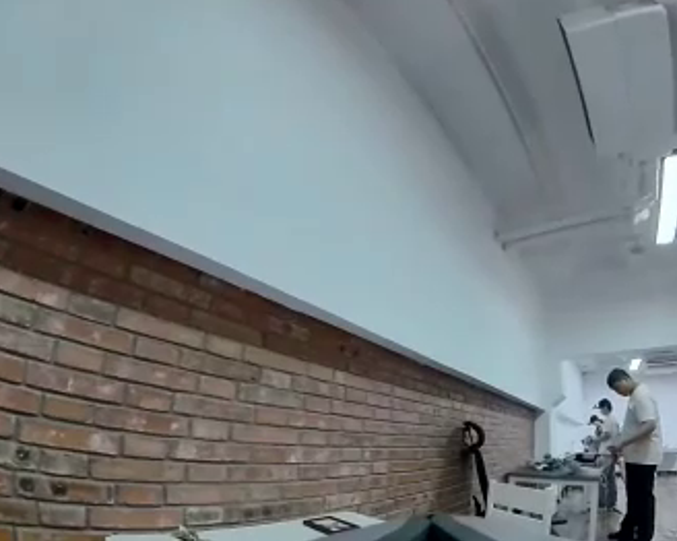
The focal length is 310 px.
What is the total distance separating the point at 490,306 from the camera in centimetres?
205.9

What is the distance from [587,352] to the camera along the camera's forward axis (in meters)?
2.727

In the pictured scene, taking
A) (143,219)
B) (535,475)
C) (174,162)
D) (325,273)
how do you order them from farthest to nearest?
1. (535,475)
2. (325,273)
3. (174,162)
4. (143,219)

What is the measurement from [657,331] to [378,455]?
351.0 cm

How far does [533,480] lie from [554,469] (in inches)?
12.47

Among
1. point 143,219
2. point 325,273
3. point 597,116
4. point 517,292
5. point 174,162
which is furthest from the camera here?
point 517,292

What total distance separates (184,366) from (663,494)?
6.499m

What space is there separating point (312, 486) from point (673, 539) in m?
3.493

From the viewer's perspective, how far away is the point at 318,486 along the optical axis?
91.2 cm

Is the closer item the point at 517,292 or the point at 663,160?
the point at 663,160

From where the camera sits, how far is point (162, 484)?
2.106 feet

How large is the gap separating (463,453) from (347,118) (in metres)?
1.924

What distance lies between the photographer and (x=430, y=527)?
0.077 meters

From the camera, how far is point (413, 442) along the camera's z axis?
1.307 m

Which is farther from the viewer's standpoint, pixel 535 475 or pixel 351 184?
pixel 535 475

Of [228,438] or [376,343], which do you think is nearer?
[228,438]

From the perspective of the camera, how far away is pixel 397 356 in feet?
4.607

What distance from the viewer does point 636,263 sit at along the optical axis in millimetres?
2726

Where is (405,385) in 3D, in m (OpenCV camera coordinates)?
(0.309, 0.543, 1.393)

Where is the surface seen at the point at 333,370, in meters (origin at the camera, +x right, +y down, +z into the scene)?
(-0.028, 0.368, 1.133)

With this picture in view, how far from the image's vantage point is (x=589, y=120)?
142.8 centimetres

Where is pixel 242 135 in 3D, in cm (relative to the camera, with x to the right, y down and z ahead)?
(-29.2, -40.7, 96.4)

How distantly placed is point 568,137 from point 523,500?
2.525 m
